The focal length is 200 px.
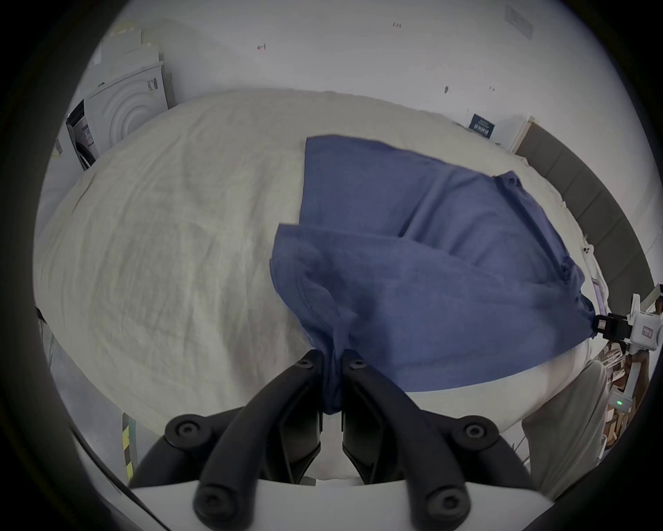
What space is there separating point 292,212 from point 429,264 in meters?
0.138

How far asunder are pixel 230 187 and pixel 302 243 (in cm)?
13.0

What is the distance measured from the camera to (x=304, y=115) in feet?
1.187

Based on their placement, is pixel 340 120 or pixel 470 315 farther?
pixel 340 120

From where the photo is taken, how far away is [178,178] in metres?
0.208

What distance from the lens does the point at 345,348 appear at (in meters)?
0.112

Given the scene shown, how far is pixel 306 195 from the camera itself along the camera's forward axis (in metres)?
0.204

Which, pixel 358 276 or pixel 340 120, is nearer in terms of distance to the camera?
pixel 358 276

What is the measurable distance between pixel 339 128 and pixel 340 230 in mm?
291

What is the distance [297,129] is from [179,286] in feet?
1.094

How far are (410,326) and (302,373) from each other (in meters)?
0.089

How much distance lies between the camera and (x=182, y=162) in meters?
0.231

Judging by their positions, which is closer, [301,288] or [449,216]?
[301,288]

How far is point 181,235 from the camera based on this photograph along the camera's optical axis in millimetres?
160

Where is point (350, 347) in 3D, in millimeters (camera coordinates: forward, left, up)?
(123, -12, -54)

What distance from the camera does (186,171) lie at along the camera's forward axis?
21.8 centimetres

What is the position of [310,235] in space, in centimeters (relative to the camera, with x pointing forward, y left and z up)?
(16.6, 1.8, 2.7)

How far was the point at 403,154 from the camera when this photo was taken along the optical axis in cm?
27.8

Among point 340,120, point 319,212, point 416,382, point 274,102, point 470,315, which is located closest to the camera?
point 416,382

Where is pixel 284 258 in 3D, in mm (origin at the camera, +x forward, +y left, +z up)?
(148, 37, 6)

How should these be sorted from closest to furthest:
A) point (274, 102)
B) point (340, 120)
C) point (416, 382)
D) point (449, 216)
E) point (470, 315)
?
point (416, 382), point (470, 315), point (449, 216), point (340, 120), point (274, 102)

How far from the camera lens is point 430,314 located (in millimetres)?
139

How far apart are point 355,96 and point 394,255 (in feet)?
2.831
